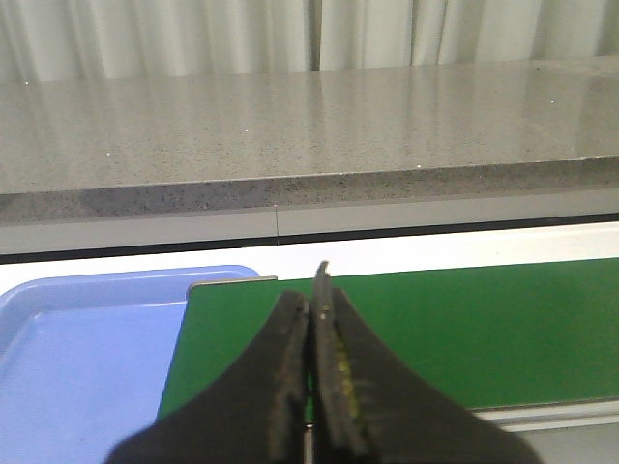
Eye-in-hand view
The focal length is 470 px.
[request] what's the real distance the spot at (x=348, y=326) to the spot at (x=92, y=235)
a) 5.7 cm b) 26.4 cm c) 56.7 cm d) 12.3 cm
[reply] c
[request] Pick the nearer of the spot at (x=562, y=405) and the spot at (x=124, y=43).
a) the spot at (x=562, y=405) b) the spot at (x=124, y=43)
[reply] a
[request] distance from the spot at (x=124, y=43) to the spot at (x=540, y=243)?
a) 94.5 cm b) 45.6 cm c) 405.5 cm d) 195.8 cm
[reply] a
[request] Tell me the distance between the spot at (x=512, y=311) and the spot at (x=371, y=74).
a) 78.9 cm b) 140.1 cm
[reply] a
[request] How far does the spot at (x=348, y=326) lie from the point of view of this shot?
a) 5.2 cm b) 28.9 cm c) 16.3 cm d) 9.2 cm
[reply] d
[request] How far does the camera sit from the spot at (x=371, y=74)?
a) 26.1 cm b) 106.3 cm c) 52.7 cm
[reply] b
